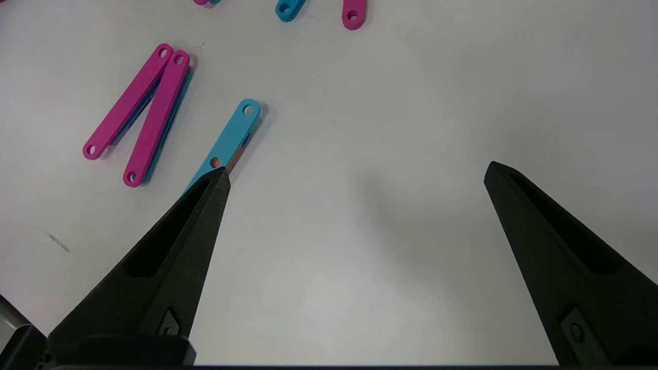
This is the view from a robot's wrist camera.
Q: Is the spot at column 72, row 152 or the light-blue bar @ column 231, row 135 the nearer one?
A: The light-blue bar @ column 231, row 135.
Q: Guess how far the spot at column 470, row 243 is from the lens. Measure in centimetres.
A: About 22.2 centimetres.
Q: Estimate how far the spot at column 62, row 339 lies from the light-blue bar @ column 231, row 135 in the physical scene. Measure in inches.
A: About 8.8 inches.
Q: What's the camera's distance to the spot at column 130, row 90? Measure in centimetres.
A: About 30.5 centimetres.
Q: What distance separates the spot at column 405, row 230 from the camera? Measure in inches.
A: About 9.2 inches.
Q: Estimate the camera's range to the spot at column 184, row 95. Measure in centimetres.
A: About 30.4 centimetres.
